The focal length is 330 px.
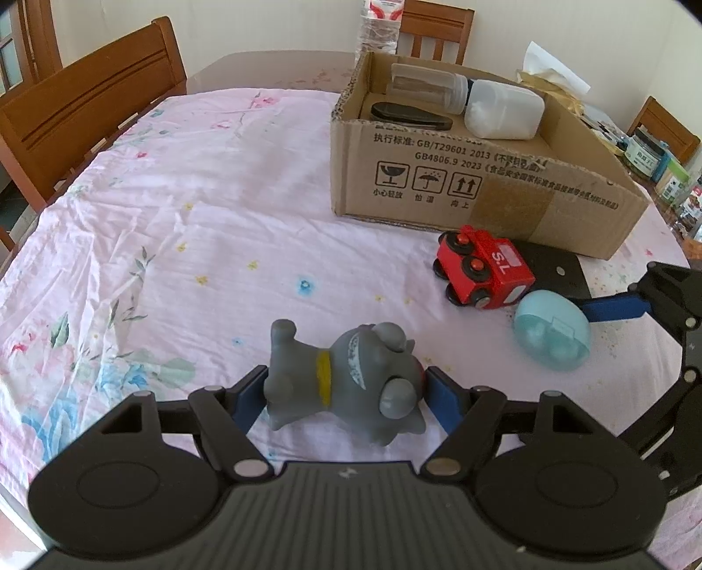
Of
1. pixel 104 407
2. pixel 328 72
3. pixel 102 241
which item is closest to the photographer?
pixel 104 407

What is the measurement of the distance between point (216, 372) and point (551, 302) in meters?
0.199

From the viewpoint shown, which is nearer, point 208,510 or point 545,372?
point 208,510

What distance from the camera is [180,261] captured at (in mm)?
197

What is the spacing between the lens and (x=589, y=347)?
6.23 inches

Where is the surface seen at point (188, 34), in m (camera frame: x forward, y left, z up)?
(0.927, 0.672, 1.101)

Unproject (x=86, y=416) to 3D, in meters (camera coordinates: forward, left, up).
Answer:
(0.131, 0.148, -0.069)

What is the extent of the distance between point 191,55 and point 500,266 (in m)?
1.528

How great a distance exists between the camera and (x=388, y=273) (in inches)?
8.07

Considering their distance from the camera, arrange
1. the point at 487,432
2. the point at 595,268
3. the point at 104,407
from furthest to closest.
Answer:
1. the point at 595,268
2. the point at 104,407
3. the point at 487,432

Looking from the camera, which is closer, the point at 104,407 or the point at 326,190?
the point at 104,407

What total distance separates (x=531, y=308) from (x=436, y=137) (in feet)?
0.378

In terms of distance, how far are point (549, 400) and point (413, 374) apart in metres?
0.060

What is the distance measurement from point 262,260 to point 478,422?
0.164m

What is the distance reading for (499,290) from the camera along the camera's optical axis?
17.6 cm

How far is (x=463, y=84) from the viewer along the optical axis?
0.984 feet

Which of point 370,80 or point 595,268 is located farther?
point 370,80

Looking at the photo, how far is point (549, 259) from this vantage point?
212mm

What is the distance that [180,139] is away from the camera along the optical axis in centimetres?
29.2

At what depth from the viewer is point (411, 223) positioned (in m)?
0.227

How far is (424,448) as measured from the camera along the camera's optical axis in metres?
0.144

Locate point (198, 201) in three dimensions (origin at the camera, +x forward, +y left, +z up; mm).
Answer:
(230, 116, 73)

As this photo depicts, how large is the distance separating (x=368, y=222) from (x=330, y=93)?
25.0cm
